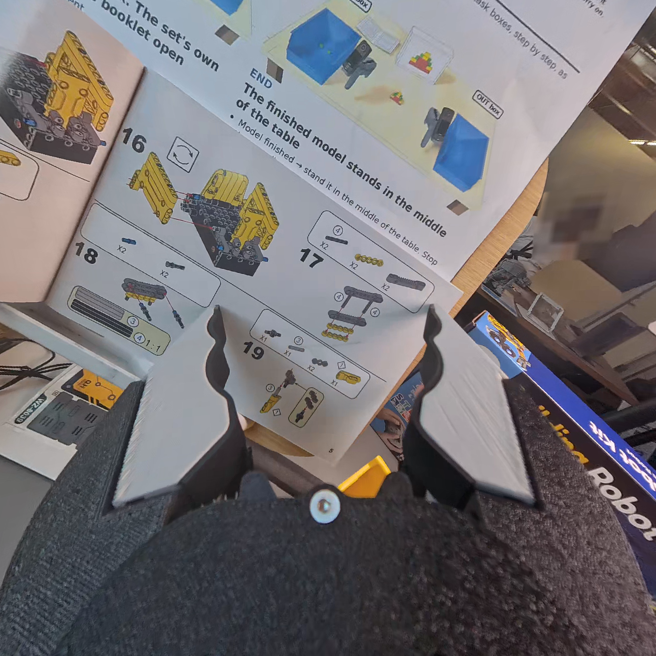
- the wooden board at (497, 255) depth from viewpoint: 13.9 centimeters
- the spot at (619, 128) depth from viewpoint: 272.4 centimeters
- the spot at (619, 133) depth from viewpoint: 268.7 centimeters
